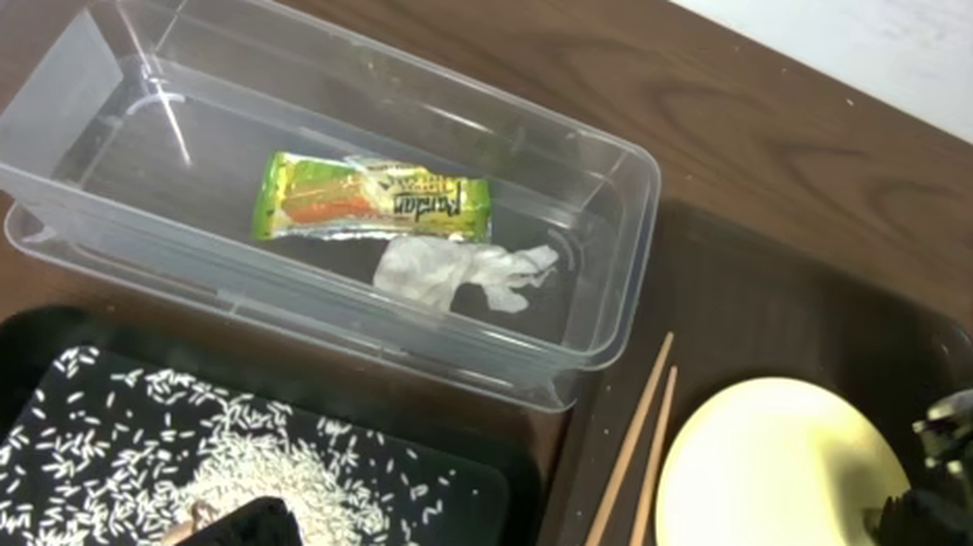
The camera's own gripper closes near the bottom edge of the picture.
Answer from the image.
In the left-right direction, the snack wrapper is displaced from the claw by 5.4 in left.
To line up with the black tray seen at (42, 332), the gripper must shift left.
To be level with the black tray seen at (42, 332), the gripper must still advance 9.0 in.
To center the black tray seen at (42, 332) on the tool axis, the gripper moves 11.0 in left and 3.9 in down.
